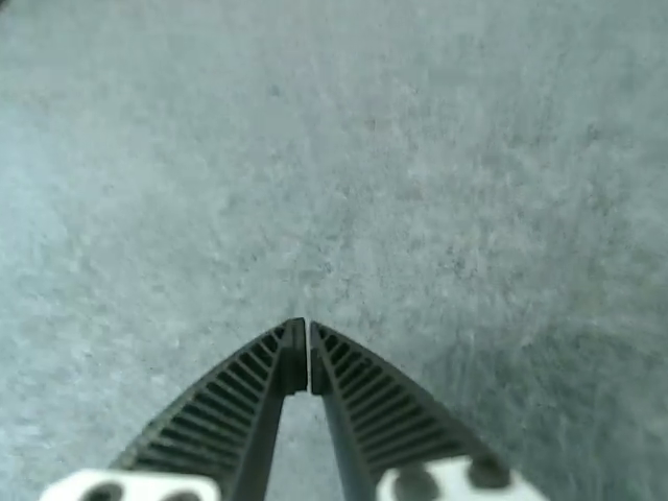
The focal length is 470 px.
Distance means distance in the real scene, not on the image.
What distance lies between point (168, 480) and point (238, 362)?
3.9 centimetres

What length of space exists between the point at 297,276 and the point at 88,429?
125 millimetres

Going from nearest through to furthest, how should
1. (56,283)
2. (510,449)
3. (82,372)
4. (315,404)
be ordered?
(510,449) < (315,404) < (82,372) < (56,283)

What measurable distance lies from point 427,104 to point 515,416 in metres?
0.195

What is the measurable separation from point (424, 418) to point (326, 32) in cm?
33.4

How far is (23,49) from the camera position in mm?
413

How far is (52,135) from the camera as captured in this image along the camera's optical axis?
345 millimetres

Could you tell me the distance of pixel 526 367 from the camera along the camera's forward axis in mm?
211

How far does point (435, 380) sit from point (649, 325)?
0.099 metres

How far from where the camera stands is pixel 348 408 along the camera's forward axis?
0.096 m

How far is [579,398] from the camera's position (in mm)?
202

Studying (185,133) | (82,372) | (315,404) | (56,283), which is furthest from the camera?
(185,133)

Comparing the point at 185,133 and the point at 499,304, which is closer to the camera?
the point at 499,304

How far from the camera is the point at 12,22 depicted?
0.443 metres

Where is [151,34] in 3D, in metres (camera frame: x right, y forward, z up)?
(-0.150, 0.394, 0.180)

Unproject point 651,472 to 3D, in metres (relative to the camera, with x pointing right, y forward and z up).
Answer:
(0.125, 0.184, -0.087)

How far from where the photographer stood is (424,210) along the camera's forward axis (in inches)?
10.32

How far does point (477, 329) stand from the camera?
0.733 ft

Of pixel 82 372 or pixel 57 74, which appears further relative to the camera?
pixel 57 74

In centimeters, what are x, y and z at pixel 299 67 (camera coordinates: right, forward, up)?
(-2.4, 34.3, 13.4)

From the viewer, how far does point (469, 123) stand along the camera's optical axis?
291 millimetres

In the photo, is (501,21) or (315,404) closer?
(315,404)
